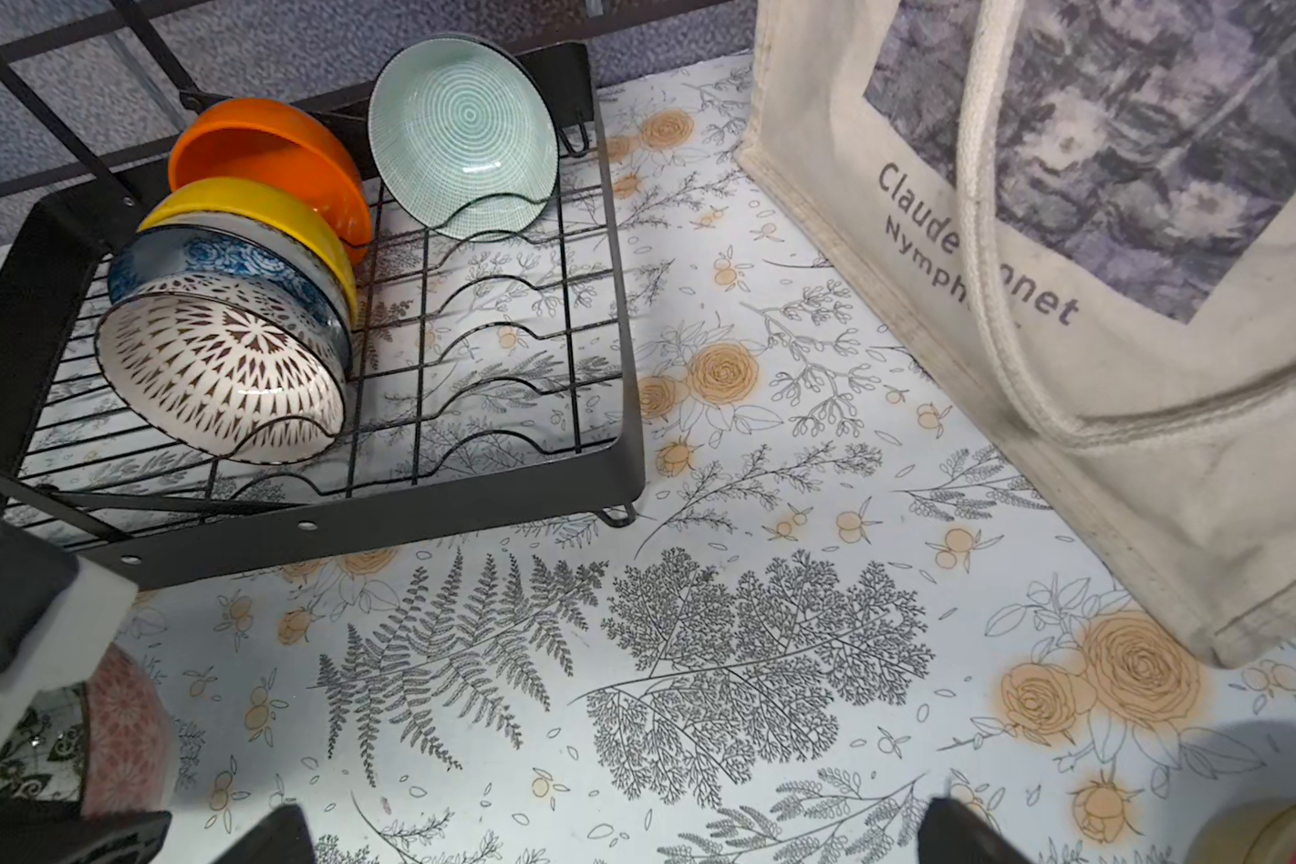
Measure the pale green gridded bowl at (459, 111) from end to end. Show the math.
Actual size ≈ 11.1 cm
Opposite edges: (372, 148), (552, 124)
Size in the image = sqrt((552 - 372)^2 + (148 - 124)^2) = 182 px
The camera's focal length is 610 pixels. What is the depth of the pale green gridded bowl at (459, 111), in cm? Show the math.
Depth = focal length * actual size / size in the image = 610 * 11.1 / 182 = 37.2 cm
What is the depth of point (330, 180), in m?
0.382
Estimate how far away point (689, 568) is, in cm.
30.2
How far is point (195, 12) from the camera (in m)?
0.450
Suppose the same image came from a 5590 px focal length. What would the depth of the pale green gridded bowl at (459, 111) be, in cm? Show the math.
Depth = focal length * actual size / size in the image = 5590 * 11.1 / 182 = 340.9 cm
